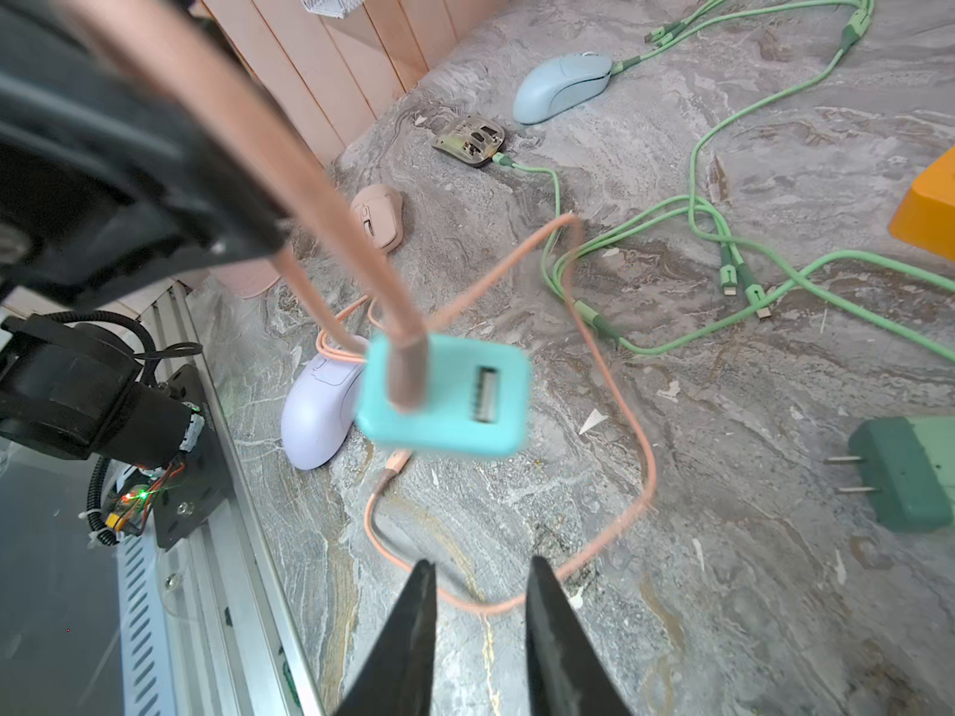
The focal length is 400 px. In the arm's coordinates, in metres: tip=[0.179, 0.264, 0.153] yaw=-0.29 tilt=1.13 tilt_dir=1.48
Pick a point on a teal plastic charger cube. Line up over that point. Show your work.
Teal plastic charger cube: pixel (950, 471)
Spot straight below the gripper: (595, 626)
Offset right in the picture ≈ 0.151 m
Offset up in the picture ≈ 0.045 m
Picture right, in the arm's axes = (cos(yaw), sin(yaw)) = (cos(-0.29), sin(-0.29)) = (0.958, -0.286)
Picture up, in the arm's axes = (-sin(yaw), cos(yaw)) = (0.286, 0.958)
Move = offset right * picture right + offset up * picture up = 0.151 * (0.958, -0.286) + 0.045 * (0.286, 0.958) = (0.158, 0.000) m
Goal = tip + move = (0.179, 0.264) + (0.158, 0.000) = (0.337, 0.264) m
Distance to move = sqrt(0.158^2 + 0.000^2) = 0.158 m
Lined up to begin with (within 0.02 m)? 0.158 >= 0.02, so no
